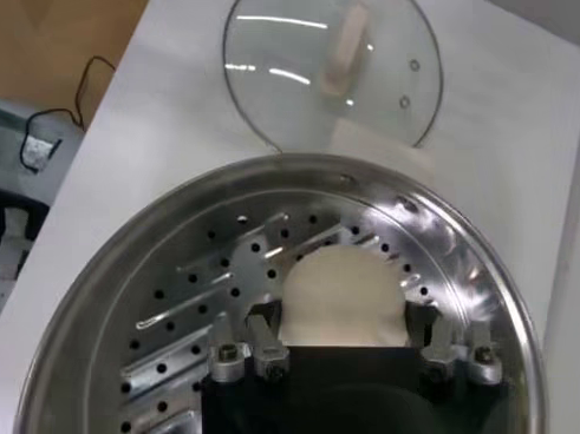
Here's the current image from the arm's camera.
In this picture, how far from the camera is the cover at x=298, y=59? (in inches) No need to be exact. Write numbers in words. Not visible? Then just say "unknown". -> Nineteen inches
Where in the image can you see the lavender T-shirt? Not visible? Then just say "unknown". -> unknown
Measure how far the surface at x=432, y=45 and the surface at x=39, y=247 are from each other. (in inches) No need to be exact. Write numbers in words. -> Twenty inches
Give the 3D distance separating the surface at x=18, y=359 and the surface at x=521, y=273. (in inches) No need to be exact. Write numbers in words. -> Twenty-two inches
